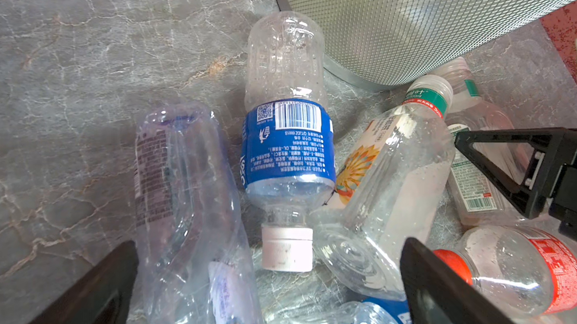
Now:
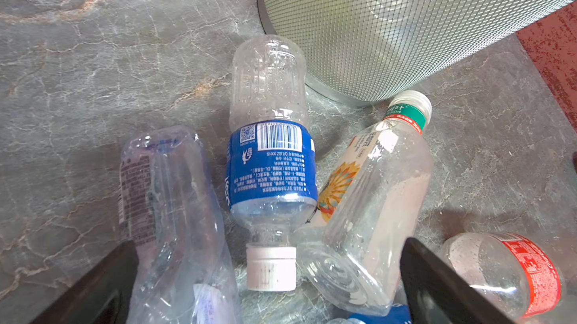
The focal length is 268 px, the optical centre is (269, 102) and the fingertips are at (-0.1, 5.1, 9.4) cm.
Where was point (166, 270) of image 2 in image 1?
[181, 247]
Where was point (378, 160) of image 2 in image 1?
[399, 144]
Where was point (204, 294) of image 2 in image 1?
[219, 272]
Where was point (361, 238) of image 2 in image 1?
[381, 221]
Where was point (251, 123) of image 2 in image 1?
[268, 102]
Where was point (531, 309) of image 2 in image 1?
[551, 309]
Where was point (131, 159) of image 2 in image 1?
[146, 134]
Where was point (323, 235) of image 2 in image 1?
[341, 217]
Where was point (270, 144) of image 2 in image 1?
[288, 123]
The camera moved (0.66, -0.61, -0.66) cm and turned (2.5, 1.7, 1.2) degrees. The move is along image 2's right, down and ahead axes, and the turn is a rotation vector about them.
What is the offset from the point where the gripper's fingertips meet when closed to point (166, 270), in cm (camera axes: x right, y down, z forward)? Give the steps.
Same point in image 1: (181, 247)
Lens distortion: small
Without the rotation = (181, 247) rotated by (-2.5, -1.7, -1.2) degrees = (173, 266)
Shift in x = 173 - 166 = 7 px, too small to triangulate
Estimated depth ≈ 12.8 cm
Right of the camera ≈ -4.9 cm
Down from the camera ≈ 7.5 cm
Offset = (right, down, depth) - fingertips = (-4.9, 7.5, 12.8) - (-0.1, 5.1, 9.4) = (-4.8, 2.4, 3.4) cm
Between the fingers? no
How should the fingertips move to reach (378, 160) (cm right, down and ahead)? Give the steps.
Same point in image 1: (399, 144)
Lens distortion: small
Without the rotation = (399, 144) rotated by (-2.5, -1.7, -1.2) degrees = (391, 153)
Shift in x = 391 - 378 = 13 px
Pixels from centre = 391 - 269 = 122 px
Depth = (focal length × move right - pixels from centre × move ahead) / shift = (268 × 0.66 - 122 × (-0.66)) / 13 = (176.88 - (-80.52)) / 13 = 257.4 / 13 = 19.8 cm
Right of the camera ≈ 8.1 cm
Down from the camera ≈ 4.0 cm
Offset = (right, down, depth) - fingertips = (8.1, 4.0, 19.8) - (-0.1, 5.1, 9.4) = (8.2, -1.1, 10.4) cm
Between the fingers? no
